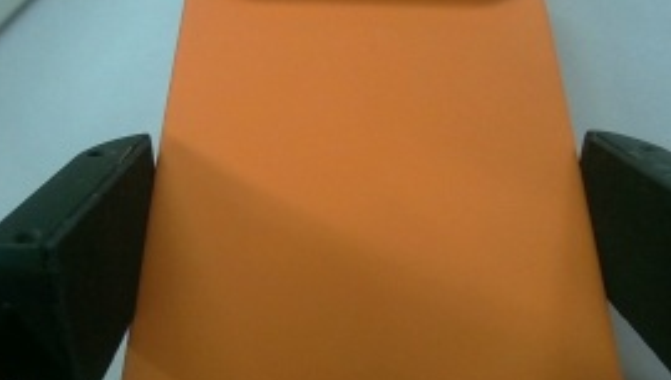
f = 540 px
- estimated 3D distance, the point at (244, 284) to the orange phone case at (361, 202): 2.1 cm
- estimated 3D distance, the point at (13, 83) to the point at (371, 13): 18.7 cm
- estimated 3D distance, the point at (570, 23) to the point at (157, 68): 13.6 cm
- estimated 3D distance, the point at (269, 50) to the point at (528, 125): 4.5 cm
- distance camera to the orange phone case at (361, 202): 8.2 cm
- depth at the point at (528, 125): 8.8 cm
